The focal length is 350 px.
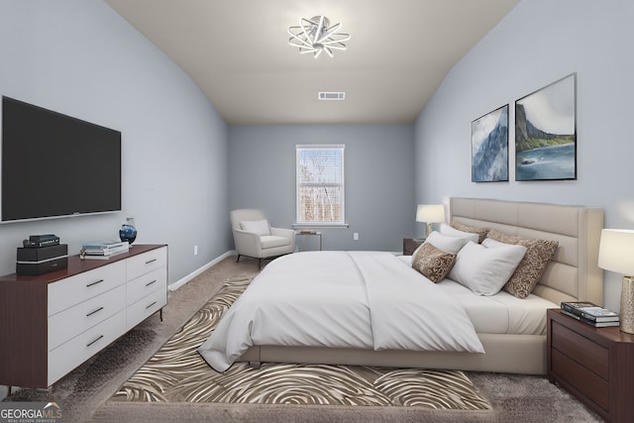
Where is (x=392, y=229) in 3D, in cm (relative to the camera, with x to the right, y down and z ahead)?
(140, 33, 641)

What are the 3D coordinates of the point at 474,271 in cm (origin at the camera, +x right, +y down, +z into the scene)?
(113, 44, 251)

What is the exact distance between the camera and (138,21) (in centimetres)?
330

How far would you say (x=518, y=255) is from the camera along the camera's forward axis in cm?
244

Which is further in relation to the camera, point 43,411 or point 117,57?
point 117,57

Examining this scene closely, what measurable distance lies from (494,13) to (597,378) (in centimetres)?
305

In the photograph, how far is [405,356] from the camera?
222 centimetres

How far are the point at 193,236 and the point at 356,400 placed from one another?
140 inches

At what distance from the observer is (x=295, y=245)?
20.8 ft

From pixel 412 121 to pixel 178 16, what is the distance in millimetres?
4220

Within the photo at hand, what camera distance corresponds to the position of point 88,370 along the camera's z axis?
7.39ft

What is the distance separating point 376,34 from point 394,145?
2900mm

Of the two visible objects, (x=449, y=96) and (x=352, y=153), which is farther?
(x=352, y=153)

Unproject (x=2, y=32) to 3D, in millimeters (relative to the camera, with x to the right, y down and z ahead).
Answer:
(-1809, -1031, 1997)

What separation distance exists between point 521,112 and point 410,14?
4.52 feet

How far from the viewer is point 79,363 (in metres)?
2.01

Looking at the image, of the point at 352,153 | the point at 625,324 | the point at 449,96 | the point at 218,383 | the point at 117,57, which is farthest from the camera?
the point at 352,153

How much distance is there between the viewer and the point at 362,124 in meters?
6.35

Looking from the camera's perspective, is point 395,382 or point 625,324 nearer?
point 625,324

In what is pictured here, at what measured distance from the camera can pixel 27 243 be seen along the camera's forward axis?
1.91 meters

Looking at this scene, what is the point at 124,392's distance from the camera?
1995mm

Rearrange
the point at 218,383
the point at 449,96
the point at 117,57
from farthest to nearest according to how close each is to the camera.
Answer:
1. the point at 449,96
2. the point at 117,57
3. the point at 218,383

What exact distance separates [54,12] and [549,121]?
3.60 metres
